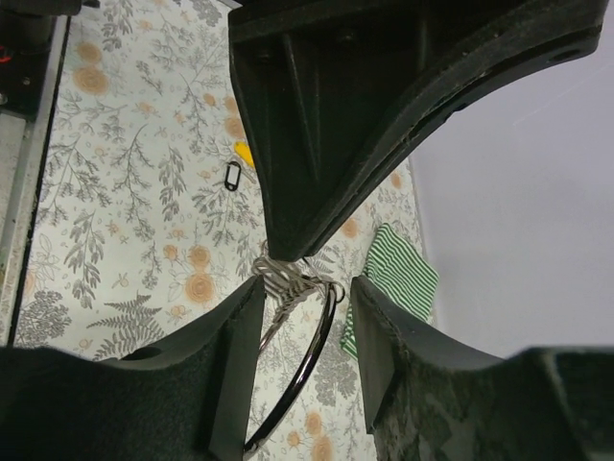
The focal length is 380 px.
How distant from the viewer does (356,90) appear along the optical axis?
0.11 metres

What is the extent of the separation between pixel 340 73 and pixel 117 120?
0.44m

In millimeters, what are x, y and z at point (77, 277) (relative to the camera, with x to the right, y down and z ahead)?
(-246, 44, 392)

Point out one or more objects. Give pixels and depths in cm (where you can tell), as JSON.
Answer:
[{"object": "black tag", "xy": [232, 176], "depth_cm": 55.4}, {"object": "yellow tag", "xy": [245, 153]}]

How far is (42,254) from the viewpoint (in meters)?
0.38

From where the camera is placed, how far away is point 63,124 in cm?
42.6

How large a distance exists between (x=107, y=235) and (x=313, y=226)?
37.1 centimetres

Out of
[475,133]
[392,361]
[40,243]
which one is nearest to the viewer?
[392,361]

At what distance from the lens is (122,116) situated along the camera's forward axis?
47.4cm

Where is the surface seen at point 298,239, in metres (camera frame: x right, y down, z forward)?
(-0.004, 0.002, 0.139)

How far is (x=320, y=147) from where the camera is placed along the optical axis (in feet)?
0.41

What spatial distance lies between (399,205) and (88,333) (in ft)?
2.08

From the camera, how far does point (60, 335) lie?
1.212 ft

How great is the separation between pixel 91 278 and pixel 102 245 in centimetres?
3.8

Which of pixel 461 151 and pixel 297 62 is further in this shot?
pixel 461 151

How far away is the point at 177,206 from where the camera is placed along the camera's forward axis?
487mm

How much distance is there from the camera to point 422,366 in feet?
0.22

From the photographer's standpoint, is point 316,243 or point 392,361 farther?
point 316,243
